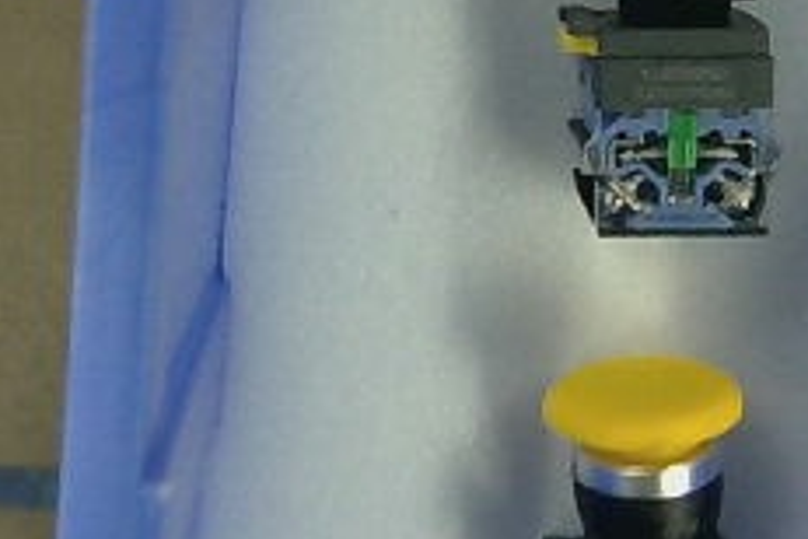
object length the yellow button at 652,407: 4cm
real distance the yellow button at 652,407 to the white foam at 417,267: 6cm
